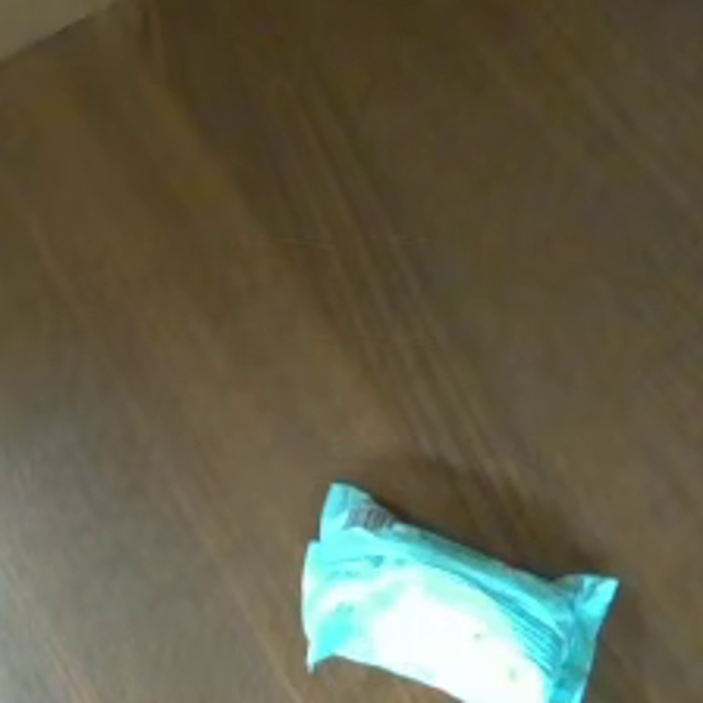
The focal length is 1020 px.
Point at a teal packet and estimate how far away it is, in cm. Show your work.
Position in the image: (428, 613)
Opposite edges: (305, 576), (587, 674)
Size in the image = sqrt((587 - 305)^2 + (674 - 576)^2) = 299 px
Physical size ≈ 11.3 cm
Depth = focal length * physical size / size in the image = 1020 * 11.3 / 299 = 38.5 cm
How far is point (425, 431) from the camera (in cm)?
45.4
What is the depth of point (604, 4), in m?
0.521
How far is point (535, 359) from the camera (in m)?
0.460
